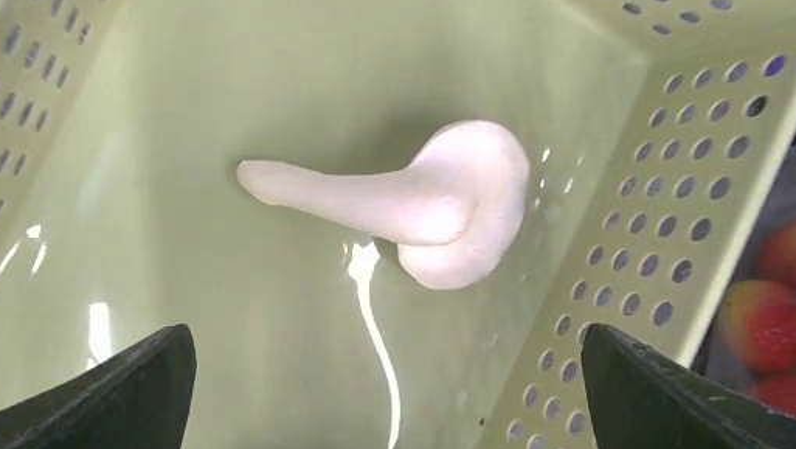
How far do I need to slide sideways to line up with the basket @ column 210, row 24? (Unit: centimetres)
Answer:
6 left
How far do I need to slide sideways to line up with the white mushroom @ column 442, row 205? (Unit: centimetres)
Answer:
2 right
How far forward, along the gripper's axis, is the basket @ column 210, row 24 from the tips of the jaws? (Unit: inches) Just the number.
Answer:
5
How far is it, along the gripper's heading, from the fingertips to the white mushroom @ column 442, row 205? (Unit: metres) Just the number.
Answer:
0.08
